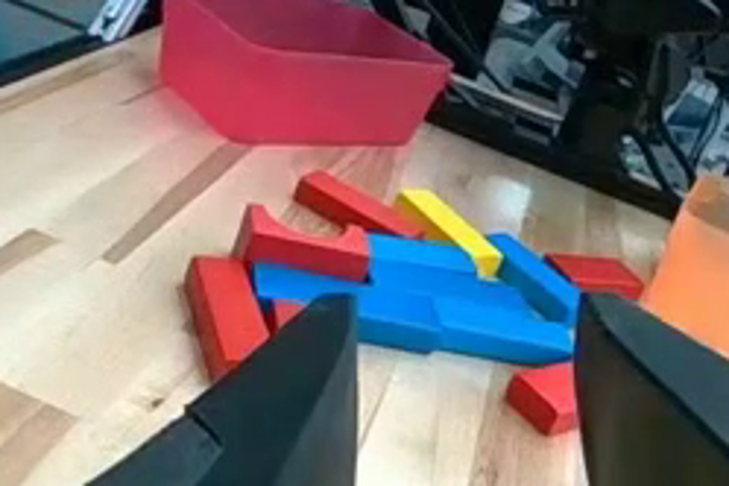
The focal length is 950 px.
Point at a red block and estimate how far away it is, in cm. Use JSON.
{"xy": [329, 197], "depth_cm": 53.9}
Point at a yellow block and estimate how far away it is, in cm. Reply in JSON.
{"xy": [446, 226], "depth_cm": 55.5}
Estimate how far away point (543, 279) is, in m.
0.527
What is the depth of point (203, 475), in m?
0.065
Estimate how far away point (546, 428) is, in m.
0.427
